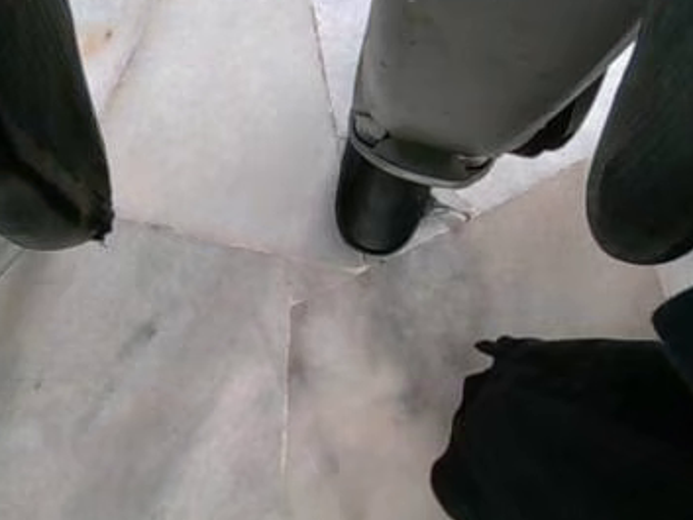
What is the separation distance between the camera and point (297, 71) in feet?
2.088

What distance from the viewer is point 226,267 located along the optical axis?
0.626 m

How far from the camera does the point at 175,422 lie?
2.025 ft

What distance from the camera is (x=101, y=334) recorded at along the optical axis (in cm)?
61.9

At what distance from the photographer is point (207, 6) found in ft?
2.089

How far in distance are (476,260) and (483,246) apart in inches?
0.51

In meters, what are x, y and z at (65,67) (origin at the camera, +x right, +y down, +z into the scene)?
(-0.031, -0.021, 0.086)

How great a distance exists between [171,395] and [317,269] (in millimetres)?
154

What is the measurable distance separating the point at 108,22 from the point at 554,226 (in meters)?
0.395

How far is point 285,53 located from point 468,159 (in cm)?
23.9

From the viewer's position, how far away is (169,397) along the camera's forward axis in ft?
2.027

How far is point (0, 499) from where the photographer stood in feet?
1.995

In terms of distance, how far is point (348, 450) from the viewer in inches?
24.43

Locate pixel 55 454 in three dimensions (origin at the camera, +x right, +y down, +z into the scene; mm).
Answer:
(-232, 156, 612)

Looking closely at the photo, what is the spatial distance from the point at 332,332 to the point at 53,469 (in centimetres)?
24.8

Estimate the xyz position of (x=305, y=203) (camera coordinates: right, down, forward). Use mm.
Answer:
(-33, -45, 631)

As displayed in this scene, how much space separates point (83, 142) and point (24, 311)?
0.576 metres

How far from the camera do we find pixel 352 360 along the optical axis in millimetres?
625
